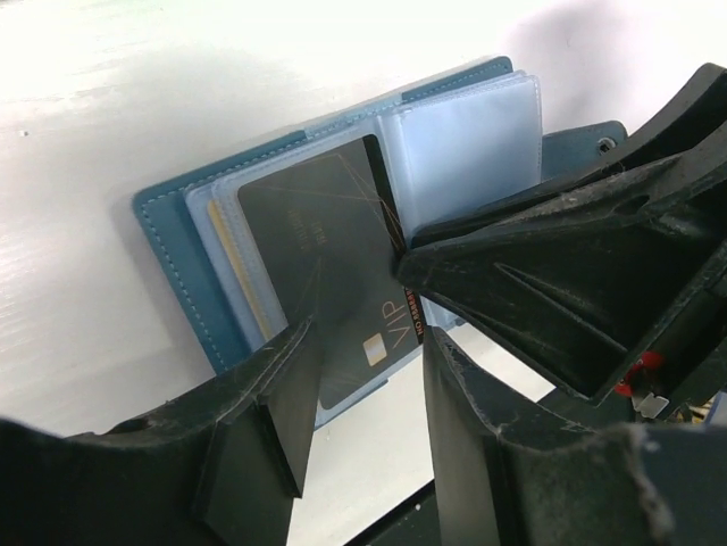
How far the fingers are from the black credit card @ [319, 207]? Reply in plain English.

Around 46 mm, I'd say.

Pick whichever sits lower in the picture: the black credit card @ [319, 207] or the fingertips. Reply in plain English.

In the picture, the fingertips appear lower than the black credit card @ [319, 207].

